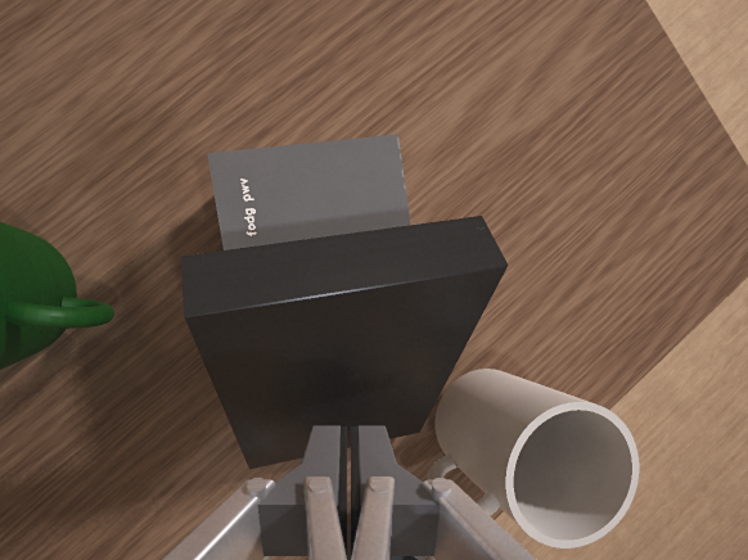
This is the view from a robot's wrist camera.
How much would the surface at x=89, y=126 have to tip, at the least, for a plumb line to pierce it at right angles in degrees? About 0 degrees.
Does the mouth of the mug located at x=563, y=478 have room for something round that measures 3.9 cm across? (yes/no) Yes.
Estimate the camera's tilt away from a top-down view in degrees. About 14 degrees.
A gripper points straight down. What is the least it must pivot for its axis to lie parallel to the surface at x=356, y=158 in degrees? About 90 degrees.
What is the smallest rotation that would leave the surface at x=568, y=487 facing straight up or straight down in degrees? About 90 degrees.
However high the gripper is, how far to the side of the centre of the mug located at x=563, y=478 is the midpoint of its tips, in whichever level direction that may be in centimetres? About 14.5 cm.
